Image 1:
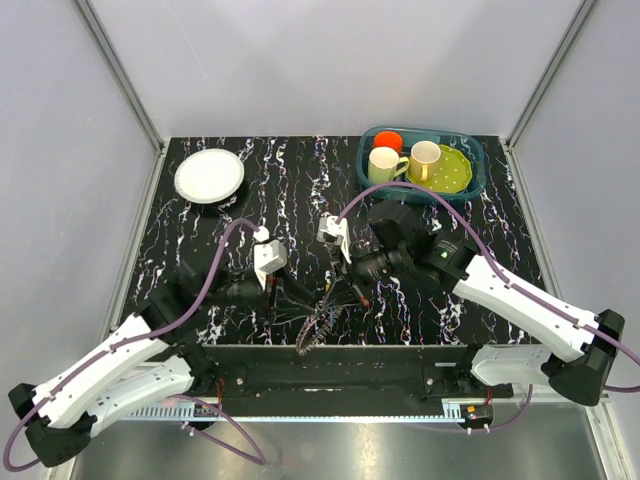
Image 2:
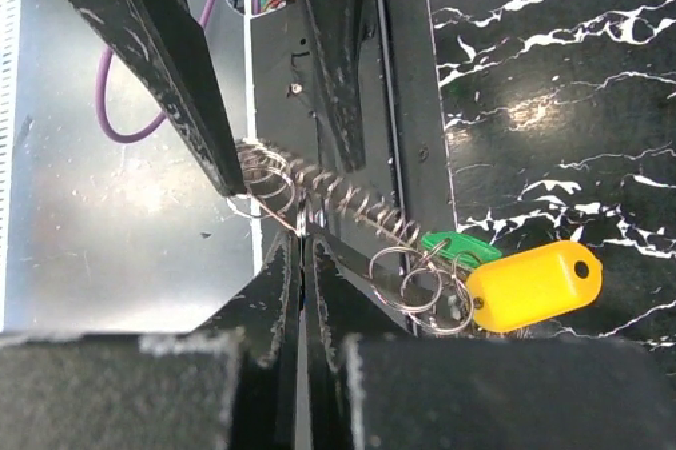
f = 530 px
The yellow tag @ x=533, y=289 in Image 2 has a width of 2 centimetres.
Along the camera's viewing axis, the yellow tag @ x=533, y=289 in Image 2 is 17 centimetres out.
